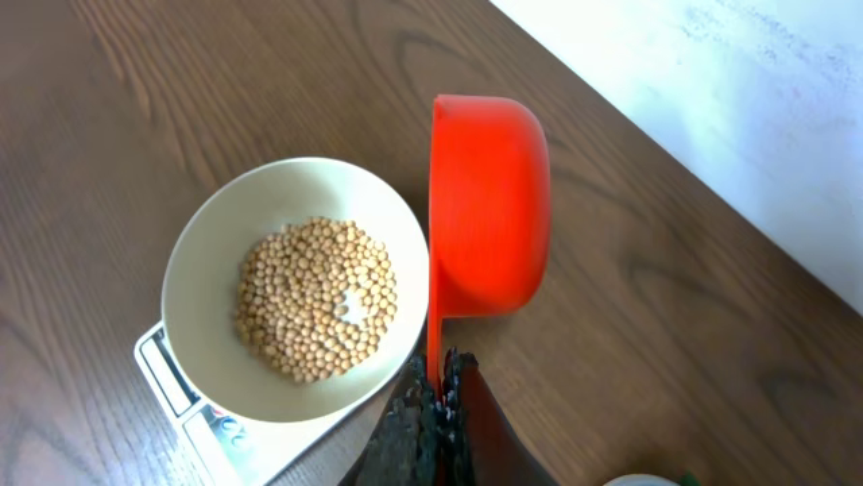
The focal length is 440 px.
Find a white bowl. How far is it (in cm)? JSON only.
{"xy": [291, 189], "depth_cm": 31.4}
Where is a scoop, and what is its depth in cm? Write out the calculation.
Position in the image: (490, 180)
Endpoints: (431, 244), (548, 246)
Span in the image = √((548 - 431)² + (246 - 244)²) = 117 px
Actual span ≈ 2.7 cm
Distance from the camera = focal length · actual span / span in the image = 440 · 2.7 / 117 = 10.2 cm
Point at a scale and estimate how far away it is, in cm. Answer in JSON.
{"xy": [240, 456], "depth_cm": 31.9}
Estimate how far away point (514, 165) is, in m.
0.097
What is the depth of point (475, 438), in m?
0.063
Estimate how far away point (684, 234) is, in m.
0.372
